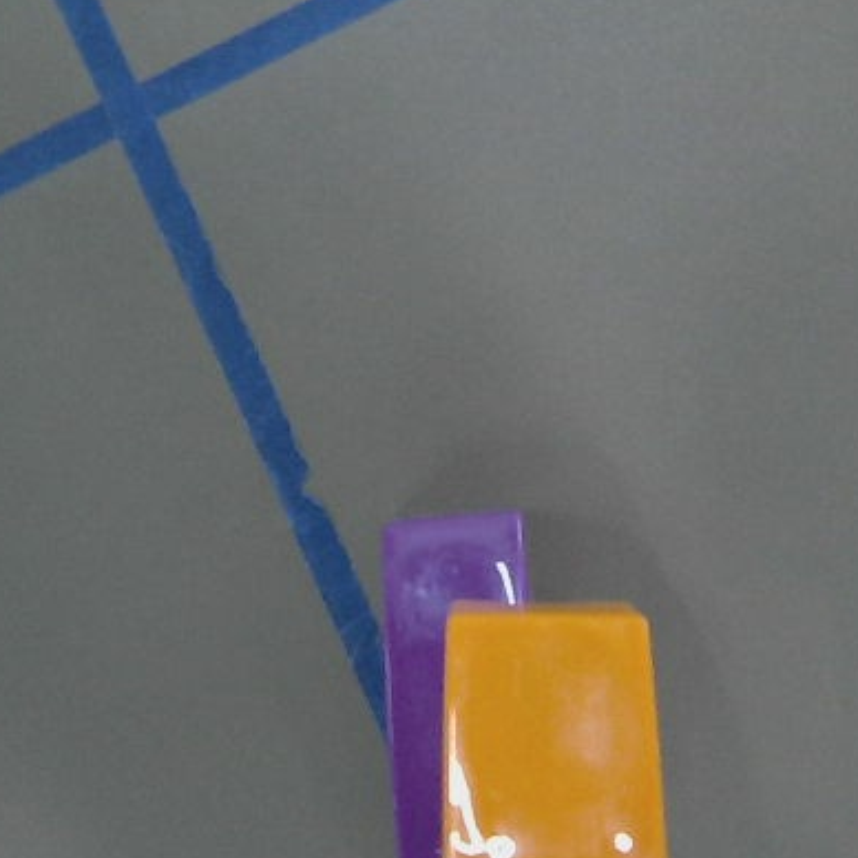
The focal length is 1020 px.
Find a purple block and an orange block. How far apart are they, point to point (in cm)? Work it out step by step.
Purple block: pixel (443, 560), depth ≈ 21.5 cm
Orange block: pixel (556, 823), depth ≈ 14.3 cm
Gap in the image plane ≈ 3.4 cm
Depth gap = 21.5 − 14.3 = 7.2 cm
Straight-line distance = √(gap in the image plane² + depth gap²) = √(3.4² + 7.2²) = 8.0 cm
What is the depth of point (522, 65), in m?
0.241
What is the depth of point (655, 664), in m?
0.237
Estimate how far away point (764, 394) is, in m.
0.236
